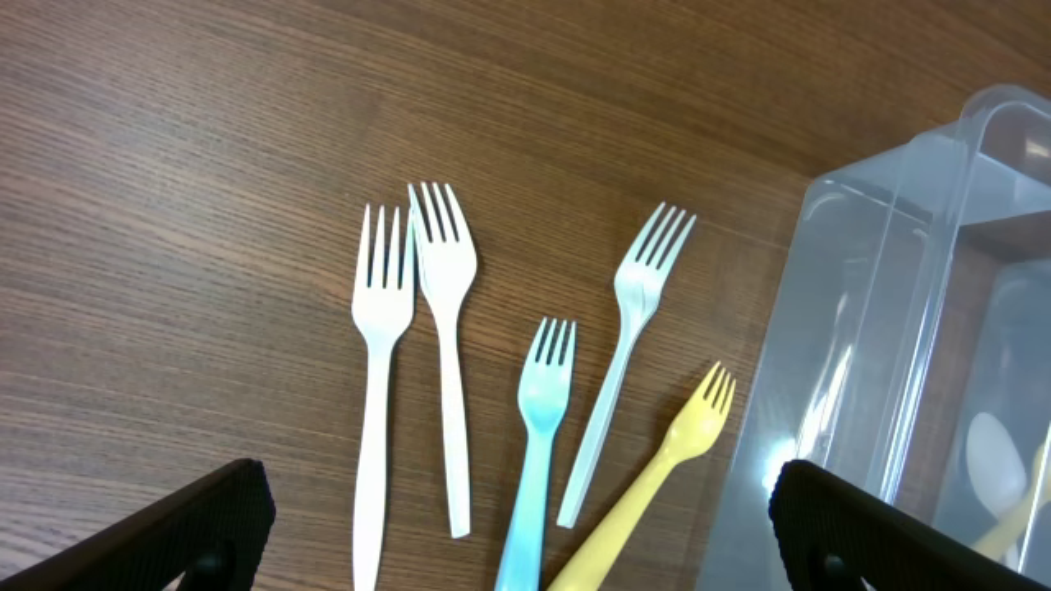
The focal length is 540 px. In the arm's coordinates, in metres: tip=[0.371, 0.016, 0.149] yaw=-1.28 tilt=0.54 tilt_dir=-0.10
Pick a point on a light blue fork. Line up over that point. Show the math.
Light blue fork: at (549, 361)
Spot straight below the gripper: (447, 381)
Offset right in the picture: about 0.050 m
Offset up in the picture: about 0.009 m
Picture right, in the arm's axes = (cos(yaw), sin(yaw)) = (cos(-1.28), sin(-1.28)) = (0.287, -0.958)
Picture up, in the arm's axes = (-sin(yaw), cos(yaw)) = (0.958, 0.287)
Move = offset right * picture right + offset up * picture up = 0.050 * (0.287, -0.958) + 0.009 * (0.958, 0.287) = (0.023, -0.045) m
Goal = tip + move = (0.371, 0.016) + (0.023, -0.045) = (0.394, -0.029) m
Distance to move = sqrt(0.023^2 + (-0.045)^2) = 0.051 m
Lined up before moving (within 0.02 m)? 0.051 >= 0.02, so no
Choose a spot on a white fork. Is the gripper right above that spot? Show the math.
White fork: at (447, 247)
Spot straight below the gripper: (447, 381)
Offset right in the picture: about -0.001 m
Offset up in the picture: about 0.062 m
Picture right, in the arm's axes = (cos(yaw), sin(yaw)) = (cos(-1.28), sin(-1.28)) = (0.287, -0.958)
Picture up, in the arm's axes = (-sin(yaw), cos(yaw)) = (0.958, 0.287)
Move = offset right * picture right + offset up * picture up = -0.001 * (0.287, -0.958) + 0.062 * (0.958, 0.287) = (0.059, 0.019) m
Goal = tip + move = (0.371, 0.016) + (0.059, 0.019) = (0.430, 0.035) m
Distance to move = sqrt(0.059^2 + 0.019^2) = 0.062 m
Lined up (within 0.02 m)? 0.062 >= 0.02, so no
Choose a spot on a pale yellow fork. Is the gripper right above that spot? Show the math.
Pale yellow fork: at (695, 429)
Spot straight below the gripper: (447, 381)
Offset right in the picture: about 0.126 m
Offset up in the picture: about -0.026 m
Picture right, in the arm's axes = (cos(yaw), sin(yaw)) = (cos(-1.28), sin(-1.28)) = (0.287, -0.958)
Picture up, in the arm's axes = (-sin(yaw), cos(yaw)) = (0.958, 0.287)
Move = offset right * picture right + offset up * picture up = 0.126 * (0.287, -0.958) + (-0.026) * (0.958, 0.287) = (0.011, -0.128) m
Goal = tip + move = (0.371, 0.016) + (0.011, -0.128) = (0.382, -0.112) m
Distance to move = sqrt(0.011^2 + (-0.128)^2) = 0.128 m
Lined up (within 0.02 m)? 0.128 >= 0.02, so no
